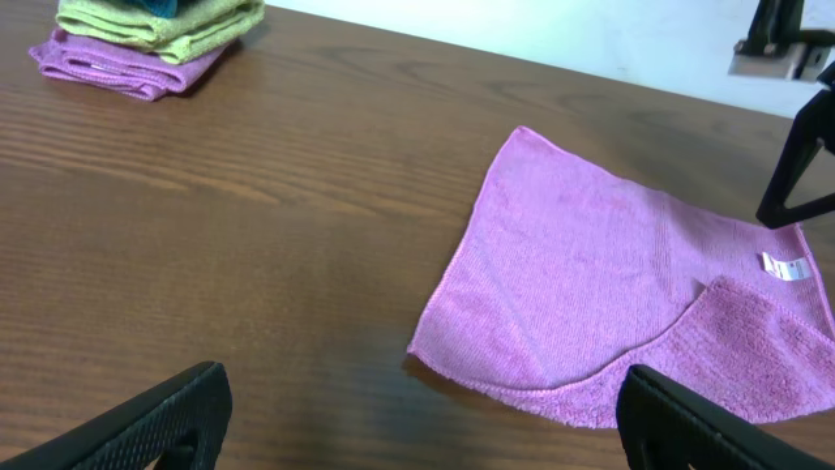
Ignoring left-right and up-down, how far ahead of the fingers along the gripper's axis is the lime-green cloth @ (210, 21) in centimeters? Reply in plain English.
I'd say 36.2 cm.
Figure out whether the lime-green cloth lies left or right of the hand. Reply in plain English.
Hmm, left.
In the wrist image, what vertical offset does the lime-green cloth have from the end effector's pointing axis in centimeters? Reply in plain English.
7.9 cm up.
